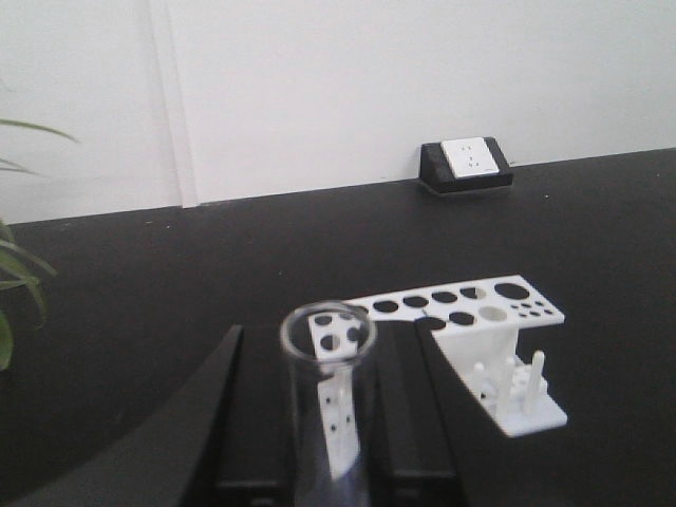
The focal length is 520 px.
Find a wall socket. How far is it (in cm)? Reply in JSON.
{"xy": [470, 158], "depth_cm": 95.5}
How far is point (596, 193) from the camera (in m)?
0.93
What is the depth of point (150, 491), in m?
0.06
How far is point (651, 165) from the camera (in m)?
1.05
